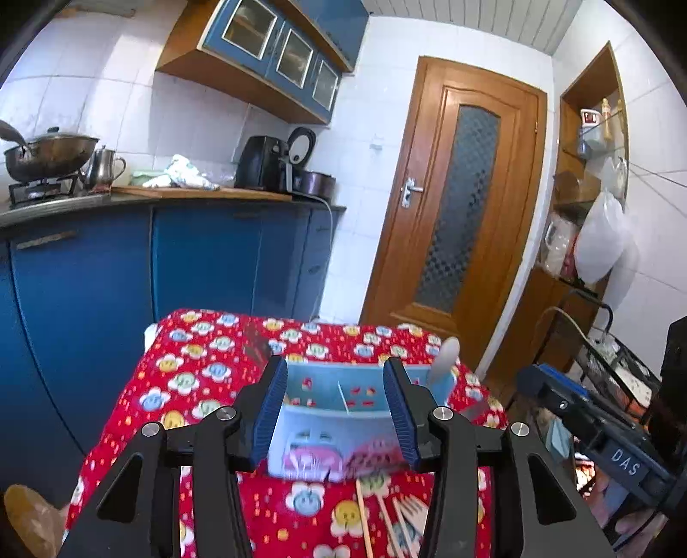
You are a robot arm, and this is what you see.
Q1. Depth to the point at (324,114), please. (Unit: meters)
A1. Approx. 1.376 m.

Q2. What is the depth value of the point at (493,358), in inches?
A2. Approx. 54.9 in.

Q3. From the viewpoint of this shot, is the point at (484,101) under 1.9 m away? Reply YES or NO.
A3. YES.

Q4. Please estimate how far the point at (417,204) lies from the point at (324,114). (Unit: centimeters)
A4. Approx. 80.6 cm.

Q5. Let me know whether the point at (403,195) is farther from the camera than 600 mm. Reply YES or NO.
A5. YES.

